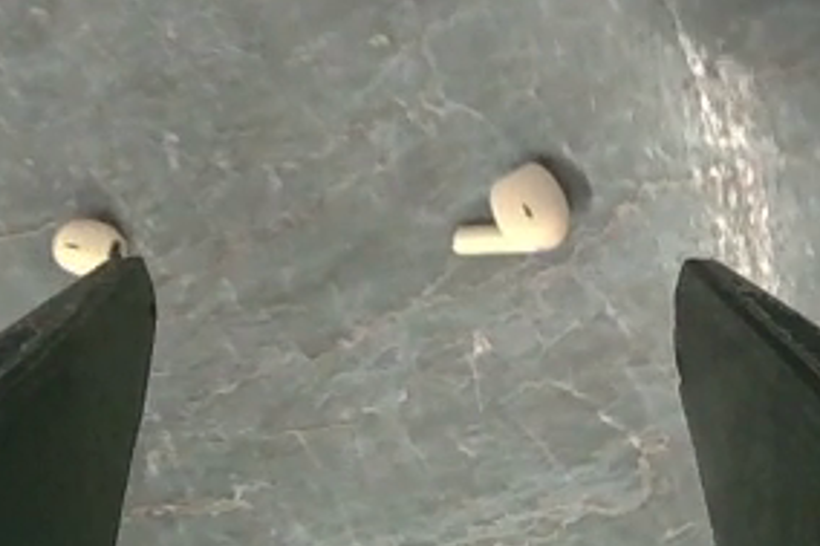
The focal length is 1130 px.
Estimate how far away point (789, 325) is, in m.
0.116
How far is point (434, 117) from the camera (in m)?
0.248
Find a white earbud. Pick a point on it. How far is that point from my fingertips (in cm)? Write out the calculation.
Where the fingertips would meet: pixel (413, 284), depth ~ 14.9 cm
White earbud: pixel (526, 197), depth ~ 23.2 cm
Ahead = object depth - fingertip depth = 23.2 - 14.9 = 8.3 cm
Right of the fingertips ~ 2.2 cm
Down from the fingertips ~ -0.6 cm
Total distance = sqrt(ahead**2 + right**2 + down**2) = sqrt(8.3**2 + 2.2**2 + (-0.6)**2) = 8.6 cm
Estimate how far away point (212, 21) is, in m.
0.272
